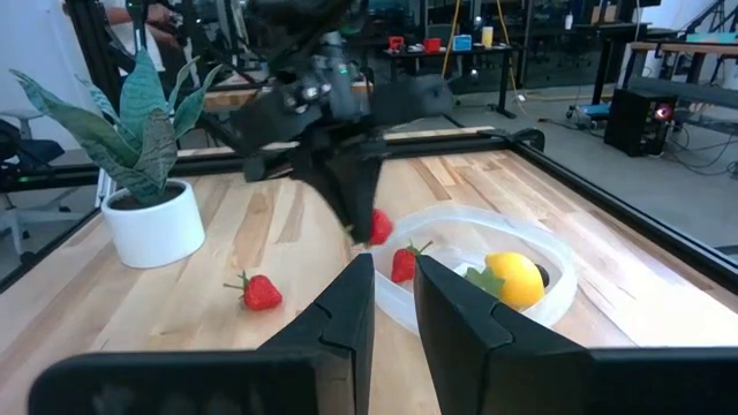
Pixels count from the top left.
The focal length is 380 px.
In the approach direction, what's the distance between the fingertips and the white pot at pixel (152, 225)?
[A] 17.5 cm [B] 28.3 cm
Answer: [B]
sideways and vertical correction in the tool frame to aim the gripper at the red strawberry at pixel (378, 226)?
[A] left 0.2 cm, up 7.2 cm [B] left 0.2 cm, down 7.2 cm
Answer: [B]
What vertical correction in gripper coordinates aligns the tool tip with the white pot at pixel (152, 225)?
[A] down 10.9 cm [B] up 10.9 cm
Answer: [A]
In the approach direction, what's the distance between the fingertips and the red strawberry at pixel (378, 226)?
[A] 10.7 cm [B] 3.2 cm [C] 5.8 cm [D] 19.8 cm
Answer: [D]
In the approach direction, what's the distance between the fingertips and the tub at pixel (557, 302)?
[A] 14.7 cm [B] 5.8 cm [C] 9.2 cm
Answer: [A]
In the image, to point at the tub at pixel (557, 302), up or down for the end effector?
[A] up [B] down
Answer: [B]
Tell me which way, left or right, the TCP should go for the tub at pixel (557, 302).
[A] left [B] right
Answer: [B]
